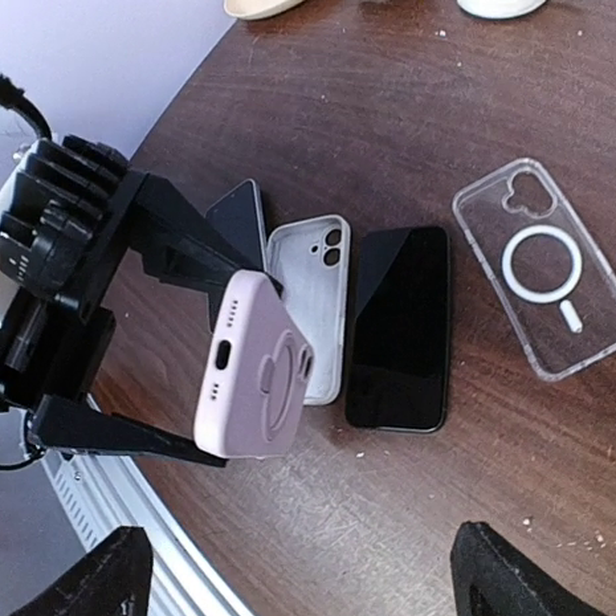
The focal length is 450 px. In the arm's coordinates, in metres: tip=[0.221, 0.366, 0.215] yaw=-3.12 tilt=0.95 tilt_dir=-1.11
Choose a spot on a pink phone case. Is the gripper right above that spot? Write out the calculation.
Pink phone case: at (260, 364)
Going straight down, the gripper lands at: (464, 509)
Gap right in the image ≈ -0.046 m
Gap up in the image ≈ 0.066 m
Image right, in the arm's axes = (cos(yaw), sin(yaw)) = (cos(-3.12), sin(-3.12)) = (-1.000, -0.022)
Image up, in the arm's axes = (-sin(yaw), cos(yaw)) = (0.022, -1.000)
Move = gap right * image right + gap up * image up = -0.046 * (-1.000, -0.022) + 0.066 * (0.022, -1.000) = (0.047, -0.065) m
Target = tip + move = (0.221, 0.366) + (0.047, -0.065) = (0.268, 0.301) m
Distance to move = sqrt(0.047^2 + (-0.065)^2) = 0.080 m
Lined up (within 0.02 m)? 0.080 >= 0.02, so no
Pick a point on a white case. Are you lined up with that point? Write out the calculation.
White case: at (310, 285)
Going straight down, the gripper lands at: (464, 509)
Gap right in the image ≈ -0.099 m
Gap up in the image ≈ 0.178 m
Image right, in the arm's axes = (cos(yaw), sin(yaw)) = (cos(-3.12), sin(-3.12)) = (-1.000, -0.022)
Image up, in the arm's axes = (-sin(yaw), cos(yaw)) = (0.022, -1.000)
Move = gap right * image right + gap up * image up = -0.099 * (-1.000, -0.022) + 0.178 * (0.022, -1.000) = (0.103, -0.176) m
Target = tip + move = (0.221, 0.366) + (0.103, -0.176) = (0.324, 0.190) m
Distance to move = sqrt(0.103^2 + (-0.176)^2) = 0.204 m
Lined up (within 0.02 m)? 0.204 >= 0.02, so no
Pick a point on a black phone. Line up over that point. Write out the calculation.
Black phone: at (399, 331)
Going straight down, the gripper lands at: (464, 509)
Gap right in the image ≈ -0.030 m
Gap up in the image ≈ 0.123 m
Image right, in the arm's axes = (cos(yaw), sin(yaw)) = (cos(-3.12), sin(-3.12)) = (-1.000, -0.022)
Image up, in the arm's axes = (-sin(yaw), cos(yaw)) = (0.022, -1.000)
Move = gap right * image right + gap up * image up = -0.030 * (-1.000, -0.022) + 0.123 * (0.022, -1.000) = (0.033, -0.122) m
Target = tip + move = (0.221, 0.366) + (0.033, -0.122) = (0.254, 0.244) m
Distance to move = sqrt(0.033^2 + (-0.122)^2) = 0.126 m
Lined up to begin with (within 0.02 m)? 0.126 >= 0.02, so no
